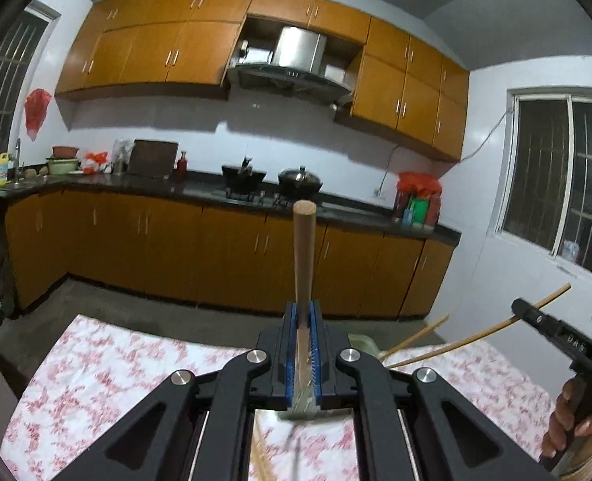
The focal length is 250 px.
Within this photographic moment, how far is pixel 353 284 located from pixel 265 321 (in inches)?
25.81

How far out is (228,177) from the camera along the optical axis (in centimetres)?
153.3

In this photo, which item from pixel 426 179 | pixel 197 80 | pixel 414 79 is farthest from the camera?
pixel 426 179

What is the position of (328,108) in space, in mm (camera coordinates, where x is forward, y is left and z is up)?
(1813, -262, 1093)

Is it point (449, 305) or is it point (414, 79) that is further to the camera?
point (449, 305)

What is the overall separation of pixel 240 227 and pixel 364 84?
1322 mm

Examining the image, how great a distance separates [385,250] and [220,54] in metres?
1.77

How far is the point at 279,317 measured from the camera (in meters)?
1.66

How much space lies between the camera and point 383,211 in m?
2.12

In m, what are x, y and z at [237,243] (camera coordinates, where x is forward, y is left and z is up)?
(1.435, 0.348, -0.017)

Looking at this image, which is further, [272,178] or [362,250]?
[272,178]

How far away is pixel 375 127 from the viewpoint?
1.68 m

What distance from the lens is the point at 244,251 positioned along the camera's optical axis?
4.777 feet

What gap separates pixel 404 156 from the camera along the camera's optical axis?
203.5cm

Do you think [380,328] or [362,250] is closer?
[362,250]

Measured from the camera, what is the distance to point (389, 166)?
6.685 feet

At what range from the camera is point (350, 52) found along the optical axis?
4.942 feet

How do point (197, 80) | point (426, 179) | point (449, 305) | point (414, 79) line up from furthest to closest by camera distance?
point (426, 179) > point (449, 305) > point (414, 79) > point (197, 80)

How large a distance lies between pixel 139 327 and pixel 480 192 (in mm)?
2583

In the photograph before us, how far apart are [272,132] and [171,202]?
96.8 centimetres

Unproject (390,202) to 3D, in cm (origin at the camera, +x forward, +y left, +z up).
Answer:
(213.6, -86.8, 35.1)

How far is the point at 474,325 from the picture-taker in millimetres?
1388

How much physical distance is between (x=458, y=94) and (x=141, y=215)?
266.9 centimetres
